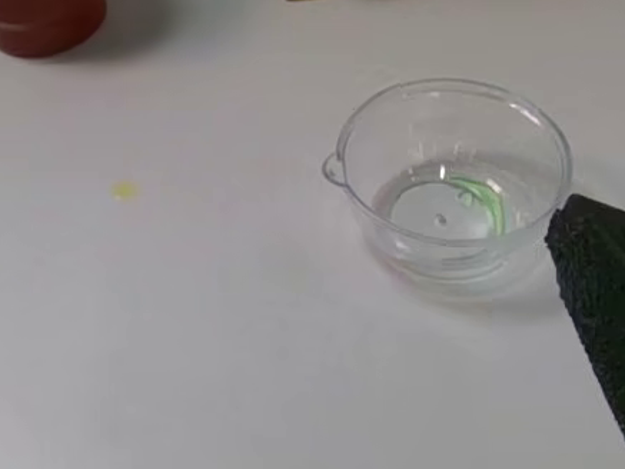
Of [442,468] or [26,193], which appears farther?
[26,193]

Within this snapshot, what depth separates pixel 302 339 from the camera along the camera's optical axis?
37.7 cm

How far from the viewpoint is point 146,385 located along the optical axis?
361mm

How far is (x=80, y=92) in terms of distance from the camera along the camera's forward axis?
0.46m

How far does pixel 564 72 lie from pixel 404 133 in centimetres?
9.9

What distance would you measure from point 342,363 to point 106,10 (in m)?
0.25

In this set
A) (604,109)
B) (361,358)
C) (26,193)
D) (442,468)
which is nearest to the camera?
(442,468)

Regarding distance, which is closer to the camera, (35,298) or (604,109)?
(35,298)

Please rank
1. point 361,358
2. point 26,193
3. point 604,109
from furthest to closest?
point 604,109 → point 26,193 → point 361,358

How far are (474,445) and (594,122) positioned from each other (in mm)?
178

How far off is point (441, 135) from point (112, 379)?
0.18 m

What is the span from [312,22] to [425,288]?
17.8 cm

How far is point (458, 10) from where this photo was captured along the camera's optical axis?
0.51 metres

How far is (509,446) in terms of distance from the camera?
35.2cm

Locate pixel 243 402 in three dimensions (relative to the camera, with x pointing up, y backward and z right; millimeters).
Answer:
(-65, -358, -27)

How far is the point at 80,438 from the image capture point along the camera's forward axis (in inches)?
13.64

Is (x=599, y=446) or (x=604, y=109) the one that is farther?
(x=604, y=109)

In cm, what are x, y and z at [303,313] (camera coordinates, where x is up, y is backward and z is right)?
(-3.3, -38.5, -0.5)

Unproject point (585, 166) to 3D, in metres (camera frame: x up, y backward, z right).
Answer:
(0.029, -0.438, 0.116)

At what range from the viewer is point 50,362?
36.6 cm

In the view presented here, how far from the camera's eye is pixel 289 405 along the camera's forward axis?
1.177 feet

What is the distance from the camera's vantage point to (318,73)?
476mm

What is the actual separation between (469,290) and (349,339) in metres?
0.05
